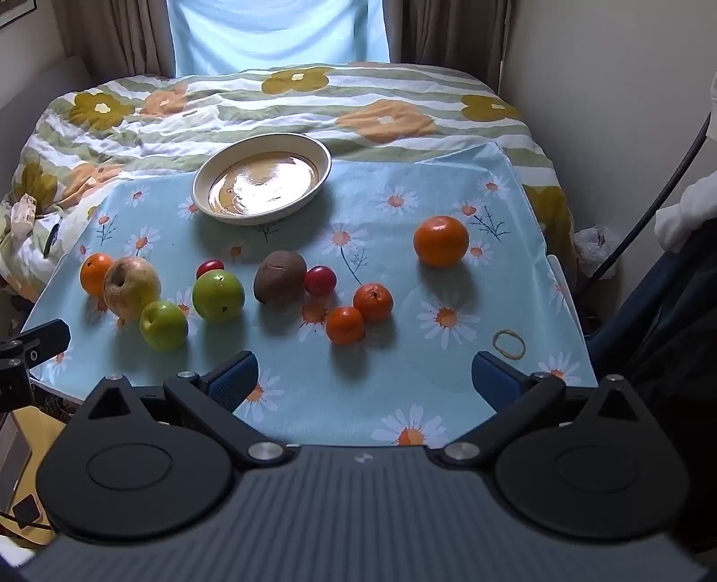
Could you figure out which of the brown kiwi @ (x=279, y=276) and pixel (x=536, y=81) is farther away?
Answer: My answer is pixel (x=536, y=81).
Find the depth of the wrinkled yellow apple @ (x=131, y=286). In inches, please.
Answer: 11.4 inches.
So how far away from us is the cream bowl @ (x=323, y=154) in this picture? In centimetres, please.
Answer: The camera is 45.5 centimetres from the cream bowl @ (x=323, y=154).
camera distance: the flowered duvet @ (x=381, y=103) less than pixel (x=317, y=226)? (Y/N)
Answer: N
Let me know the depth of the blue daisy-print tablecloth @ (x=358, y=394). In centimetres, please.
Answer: The blue daisy-print tablecloth @ (x=358, y=394) sits about 28.6 centimetres away.
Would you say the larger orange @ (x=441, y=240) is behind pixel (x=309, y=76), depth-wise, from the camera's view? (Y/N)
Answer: N
